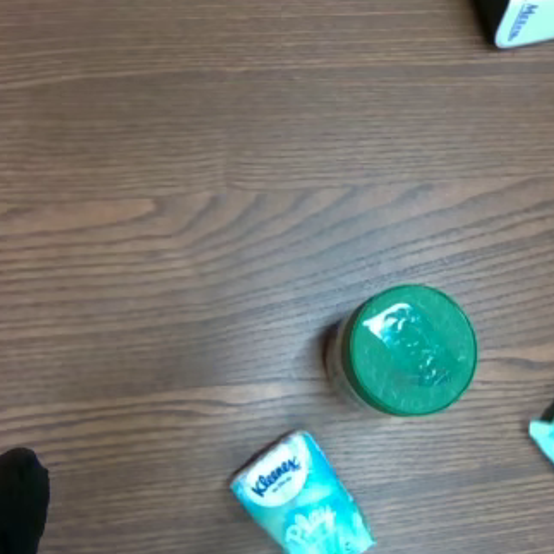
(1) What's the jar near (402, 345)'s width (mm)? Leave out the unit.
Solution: 68
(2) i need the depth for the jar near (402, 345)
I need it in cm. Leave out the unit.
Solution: 27.0
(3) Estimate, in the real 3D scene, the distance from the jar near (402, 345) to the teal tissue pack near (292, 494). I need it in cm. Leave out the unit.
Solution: 10.6
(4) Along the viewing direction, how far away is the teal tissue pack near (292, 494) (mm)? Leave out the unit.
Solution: 302
